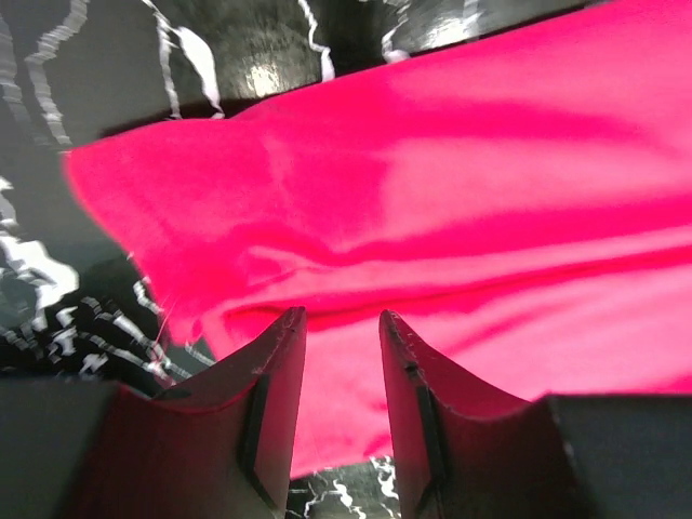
Query: What's the range from the camera to pixel [186, 203]?
a. 16.8 cm
b. 11.7 cm
Result: a
Query: Pixel [300, 482] vs pixel [599, 28], which is nearer the lens?
a. pixel [300, 482]
b. pixel [599, 28]
Result: b
Query: How far away does pixel [598, 165] sit from the point where this was shot?
a. 2.2 cm
b. 4.2 cm
c. 16.0 cm
d. 8.2 cm
Result: c
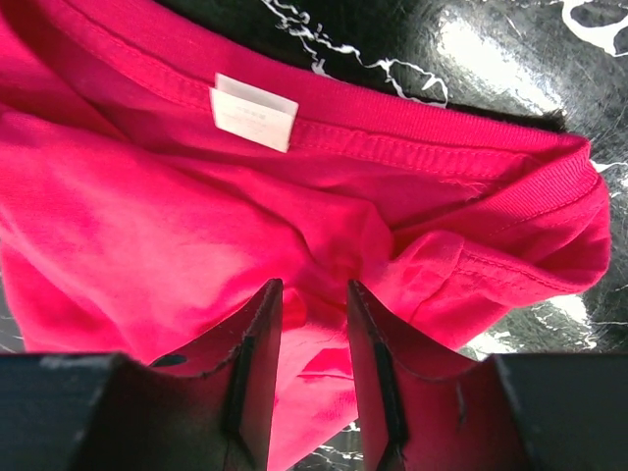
Query: What's the range from the camera to pixel [444, 195]?
a. 14.3 cm
b. 22.7 cm
Result: a
Query: Pixel [29, 73] vs pixel [17, 318], which is nearer the lens?
a. pixel [29, 73]
b. pixel [17, 318]
Result: a
Query: How far away does pixel [274, 120] sit from the point where this was shot?
a. 11.9 cm
b. 16.9 cm
Result: a
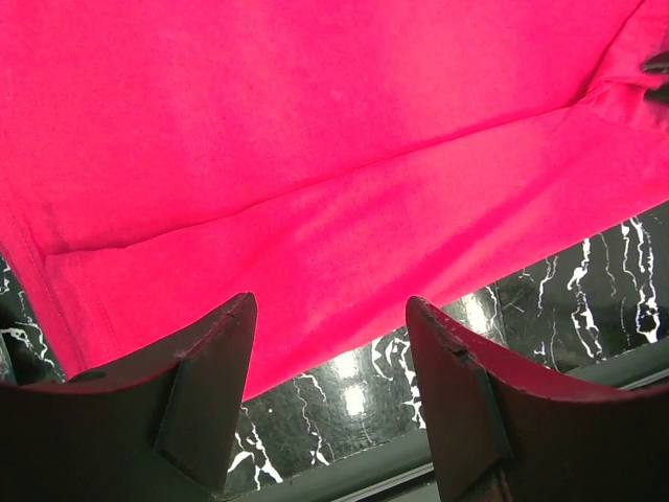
Query: What's the range from the camera to pixel [224, 451]?
a. 19.1 cm
b. 6.9 cm
c. 31.9 cm
d. 11.4 cm
Result: d
Query: Pixel [446, 472] vs pixel [364, 109], which is nearer the lens?
a. pixel [364, 109]
b. pixel [446, 472]
Result: b
Query: How far away does pixel [54, 211] sit from the point where this was shot?
a. 45.6 cm
b. 24.2 cm
Result: b
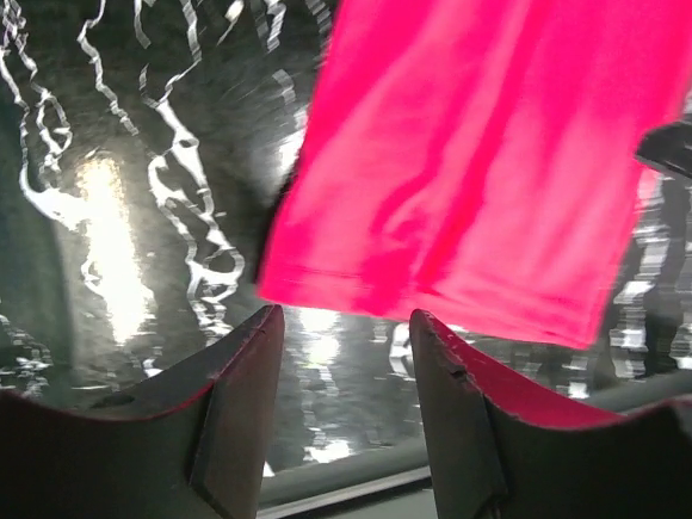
Query: What's the range from the camera to pixel [34, 141]?
a. 78.7 cm
b. 153.8 cm
c. 20.6 cm
d. 40.3 cm
Result: c
Query: Pixel [585, 81] vs pixel [629, 278], which is nearer the lens?
a. pixel [585, 81]
b. pixel [629, 278]
Result: a
Query: How far away does pixel [62, 309] sit from the point where this was shot?
a. 22.8 cm
b. 33.1 cm
Result: a
